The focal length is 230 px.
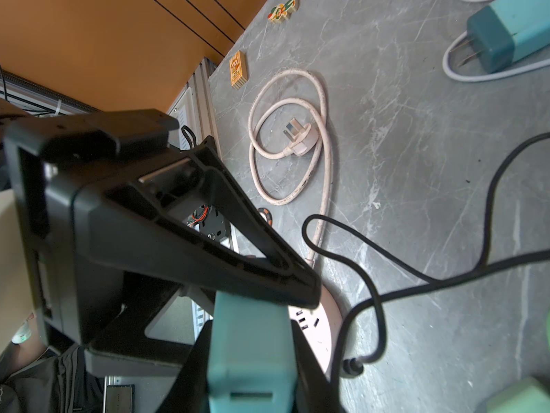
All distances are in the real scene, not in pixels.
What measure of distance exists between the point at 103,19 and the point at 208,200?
535mm

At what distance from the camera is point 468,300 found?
0.188 meters

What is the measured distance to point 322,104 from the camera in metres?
0.287

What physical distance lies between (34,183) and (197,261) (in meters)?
0.054

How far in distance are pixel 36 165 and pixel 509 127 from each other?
10.96 inches

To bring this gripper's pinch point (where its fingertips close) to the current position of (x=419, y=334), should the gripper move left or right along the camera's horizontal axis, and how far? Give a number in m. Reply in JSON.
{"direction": "right", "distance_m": 0.125}

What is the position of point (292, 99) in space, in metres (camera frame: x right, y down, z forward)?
(0.022, -0.136, 0.319)

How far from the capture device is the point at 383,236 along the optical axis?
23.0 cm

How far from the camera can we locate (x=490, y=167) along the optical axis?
0.192 m

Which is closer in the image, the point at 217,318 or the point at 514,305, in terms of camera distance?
the point at 217,318

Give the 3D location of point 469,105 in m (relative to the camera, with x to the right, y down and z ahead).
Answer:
(0.158, -0.077, 0.206)

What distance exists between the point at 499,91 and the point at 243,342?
0.826 ft

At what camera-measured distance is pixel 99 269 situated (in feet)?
0.262

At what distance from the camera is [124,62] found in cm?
47.7

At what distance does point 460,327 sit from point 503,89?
17.2cm

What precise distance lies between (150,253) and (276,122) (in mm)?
305

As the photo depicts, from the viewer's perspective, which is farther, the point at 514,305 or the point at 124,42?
the point at 124,42

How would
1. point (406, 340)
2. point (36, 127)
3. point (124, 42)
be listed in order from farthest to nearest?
point (124, 42)
point (406, 340)
point (36, 127)

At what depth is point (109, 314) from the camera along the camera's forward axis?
3.74 inches

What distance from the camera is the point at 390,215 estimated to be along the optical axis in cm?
22.9

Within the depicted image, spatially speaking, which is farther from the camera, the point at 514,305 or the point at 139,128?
the point at 514,305

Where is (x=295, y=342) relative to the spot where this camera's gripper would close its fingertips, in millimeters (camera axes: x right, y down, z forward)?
(16, -4, -12)

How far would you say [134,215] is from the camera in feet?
0.205

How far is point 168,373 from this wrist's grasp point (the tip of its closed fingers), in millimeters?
41

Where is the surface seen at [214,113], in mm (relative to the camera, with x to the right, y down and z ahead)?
(-125, -175, 454)

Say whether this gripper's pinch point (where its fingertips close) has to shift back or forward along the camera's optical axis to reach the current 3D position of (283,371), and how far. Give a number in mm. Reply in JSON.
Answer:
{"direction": "back", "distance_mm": 30}

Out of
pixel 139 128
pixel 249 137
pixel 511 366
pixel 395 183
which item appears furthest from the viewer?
pixel 249 137
